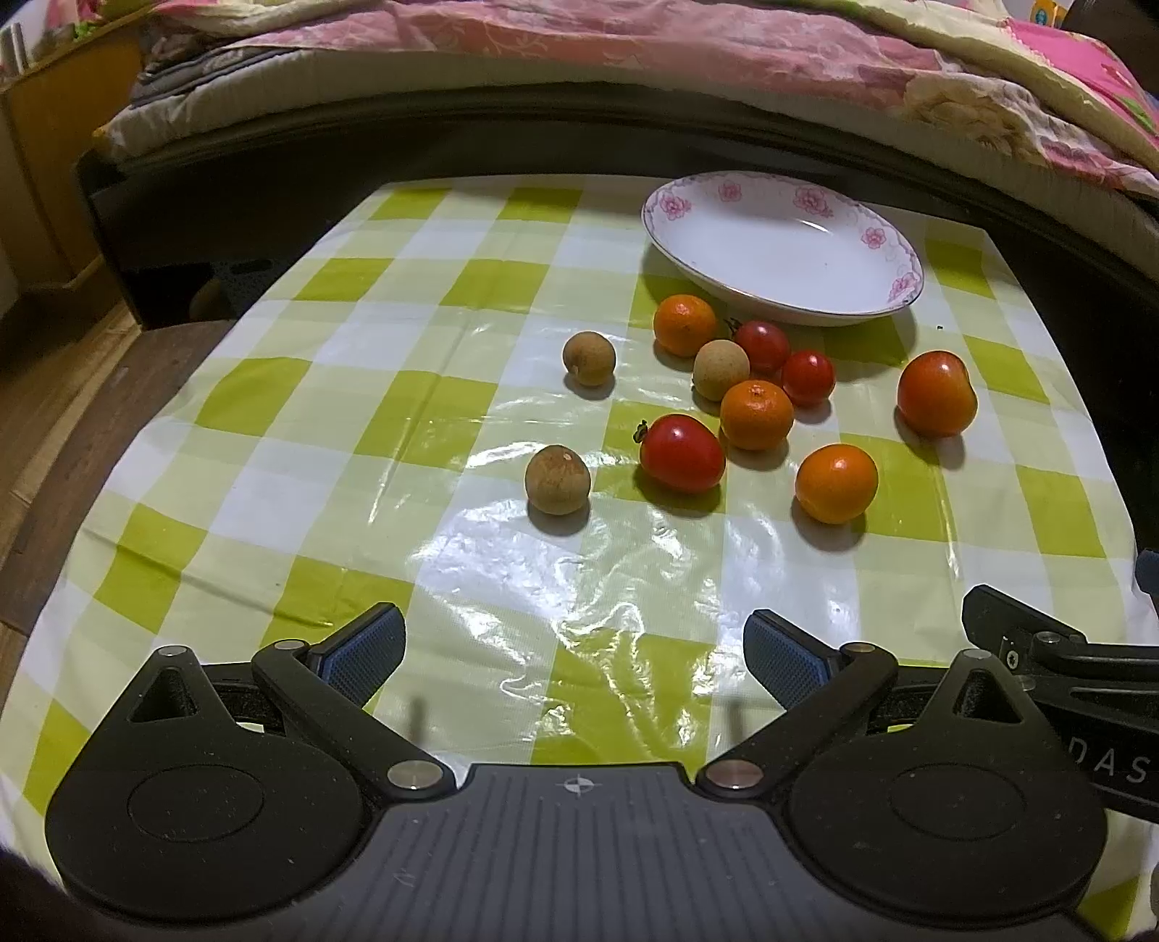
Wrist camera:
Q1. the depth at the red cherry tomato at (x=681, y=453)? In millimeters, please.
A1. approximately 211 mm

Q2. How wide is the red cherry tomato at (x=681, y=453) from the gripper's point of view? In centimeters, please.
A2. approximately 3 cm

